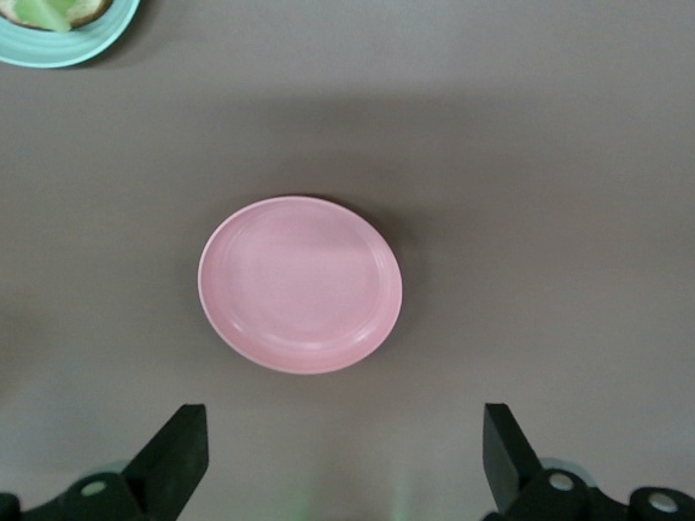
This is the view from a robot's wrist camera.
(1) Nudging the blue plate @ (x=12, y=44) so it sits nearer the image's vertical centre line means moving it which way, left or right?
Solution: Right.
(2) Where, left or right, would the blue plate @ (x=12, y=44) be in a left-right mirrored copy of the picture?
Solution: Right.
